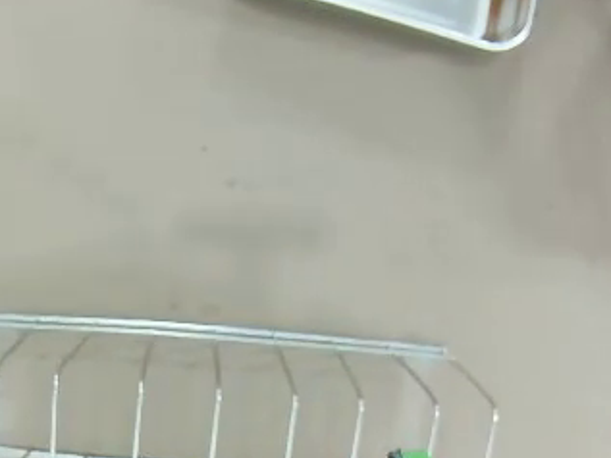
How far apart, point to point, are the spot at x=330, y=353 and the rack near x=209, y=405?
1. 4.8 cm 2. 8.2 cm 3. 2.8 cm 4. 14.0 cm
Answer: 2.
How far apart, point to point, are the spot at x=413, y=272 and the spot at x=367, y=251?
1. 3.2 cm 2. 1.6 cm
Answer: 1.
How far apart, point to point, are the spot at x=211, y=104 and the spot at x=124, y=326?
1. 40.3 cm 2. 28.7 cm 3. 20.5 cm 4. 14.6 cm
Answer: 4.
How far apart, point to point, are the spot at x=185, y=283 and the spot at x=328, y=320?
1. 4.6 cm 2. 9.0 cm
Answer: 2.
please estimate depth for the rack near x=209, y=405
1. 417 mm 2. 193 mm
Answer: 1.
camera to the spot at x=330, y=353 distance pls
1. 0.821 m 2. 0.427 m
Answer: 2.
